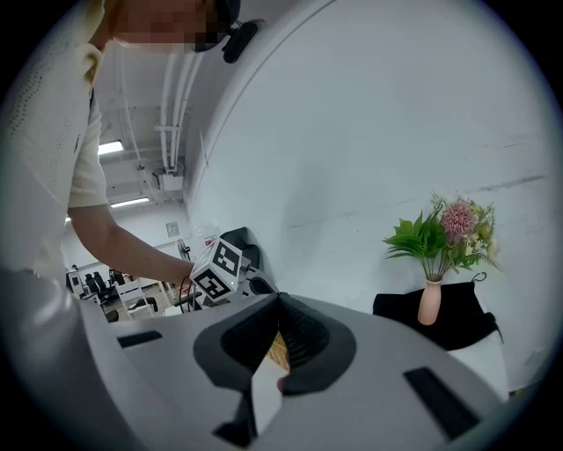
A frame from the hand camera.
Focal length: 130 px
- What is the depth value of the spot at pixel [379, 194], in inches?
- 14.1 in.
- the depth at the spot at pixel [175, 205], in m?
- 4.250 m.
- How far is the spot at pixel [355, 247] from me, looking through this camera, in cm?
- 44.8 cm.
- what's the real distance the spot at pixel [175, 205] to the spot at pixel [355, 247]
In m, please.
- 5.819 m.
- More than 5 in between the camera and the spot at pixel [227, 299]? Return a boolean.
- True
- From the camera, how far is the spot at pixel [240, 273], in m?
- 0.247 m.
